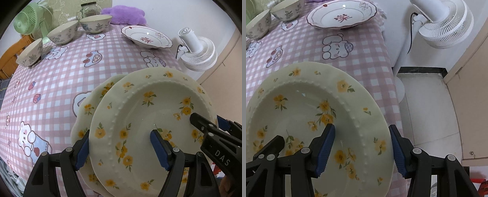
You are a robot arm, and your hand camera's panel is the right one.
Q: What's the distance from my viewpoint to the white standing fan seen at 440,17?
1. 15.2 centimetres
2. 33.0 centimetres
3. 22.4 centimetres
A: 2
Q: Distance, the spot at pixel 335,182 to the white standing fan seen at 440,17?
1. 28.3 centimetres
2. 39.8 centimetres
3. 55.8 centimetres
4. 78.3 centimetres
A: 3
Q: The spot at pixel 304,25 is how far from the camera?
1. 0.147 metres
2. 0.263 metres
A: 2
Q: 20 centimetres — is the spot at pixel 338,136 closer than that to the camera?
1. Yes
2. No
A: 1
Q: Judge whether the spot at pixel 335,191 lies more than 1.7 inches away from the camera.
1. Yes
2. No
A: 1
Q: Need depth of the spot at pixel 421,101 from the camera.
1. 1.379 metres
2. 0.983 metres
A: 2
